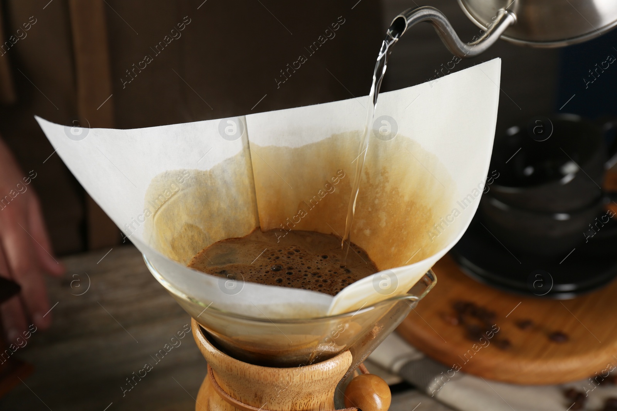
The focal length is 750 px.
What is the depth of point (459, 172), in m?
0.301
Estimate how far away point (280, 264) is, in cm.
33.4
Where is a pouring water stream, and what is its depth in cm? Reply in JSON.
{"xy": [364, 138], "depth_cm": 33.6}
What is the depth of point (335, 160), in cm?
35.0
